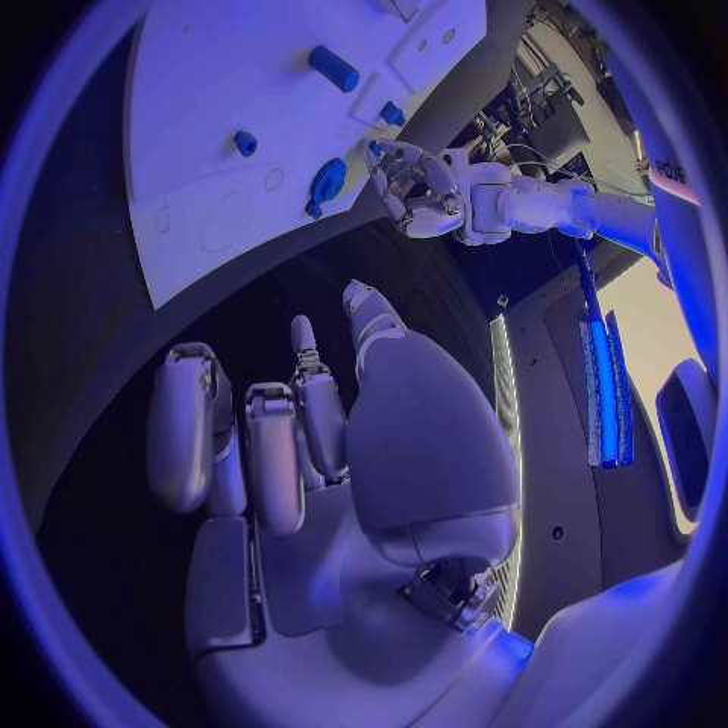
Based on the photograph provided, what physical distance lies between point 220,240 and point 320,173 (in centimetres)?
14.4

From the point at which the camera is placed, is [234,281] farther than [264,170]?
Yes

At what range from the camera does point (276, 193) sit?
0.196 meters

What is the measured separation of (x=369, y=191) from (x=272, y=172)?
1.045 feet

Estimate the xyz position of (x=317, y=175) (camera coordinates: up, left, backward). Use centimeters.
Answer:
(19.9, 5.3, -22.4)

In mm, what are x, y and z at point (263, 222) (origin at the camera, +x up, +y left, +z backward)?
(142, 119, -217)

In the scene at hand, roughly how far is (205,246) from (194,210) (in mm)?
46

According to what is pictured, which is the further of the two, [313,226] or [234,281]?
[313,226]

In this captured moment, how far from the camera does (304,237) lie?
355 mm

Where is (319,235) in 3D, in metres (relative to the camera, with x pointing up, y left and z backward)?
(0.223, 0.085, -0.409)

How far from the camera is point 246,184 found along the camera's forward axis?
0.492 ft

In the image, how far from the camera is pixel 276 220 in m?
0.238

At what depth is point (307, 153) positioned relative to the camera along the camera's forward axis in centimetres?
18.0

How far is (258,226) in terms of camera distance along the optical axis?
0.216m

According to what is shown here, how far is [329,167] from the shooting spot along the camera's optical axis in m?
0.221

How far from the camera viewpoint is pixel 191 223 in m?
0.128

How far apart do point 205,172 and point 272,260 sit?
220mm

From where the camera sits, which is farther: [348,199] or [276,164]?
[348,199]

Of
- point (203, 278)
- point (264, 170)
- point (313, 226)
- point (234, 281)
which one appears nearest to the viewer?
point (264, 170)

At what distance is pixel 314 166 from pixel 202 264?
164 millimetres

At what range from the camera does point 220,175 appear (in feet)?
0.389

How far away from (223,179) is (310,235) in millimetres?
261

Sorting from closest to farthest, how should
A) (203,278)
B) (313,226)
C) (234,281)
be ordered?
(203,278) < (234,281) < (313,226)
